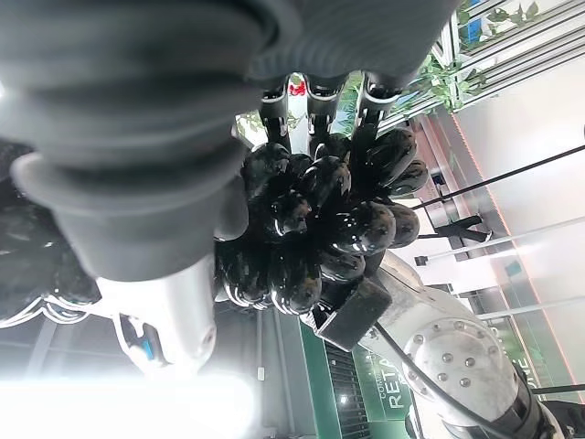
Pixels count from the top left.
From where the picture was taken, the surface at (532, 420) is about 22.0 centimeters away.
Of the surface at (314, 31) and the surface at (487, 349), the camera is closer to the surface at (314, 31).
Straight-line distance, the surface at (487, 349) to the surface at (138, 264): 24.2 centimeters.
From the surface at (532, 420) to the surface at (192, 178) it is 30.9 centimeters.
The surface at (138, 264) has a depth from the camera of 7.1 centimeters.
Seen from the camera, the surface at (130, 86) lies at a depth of 4.6 centimeters.
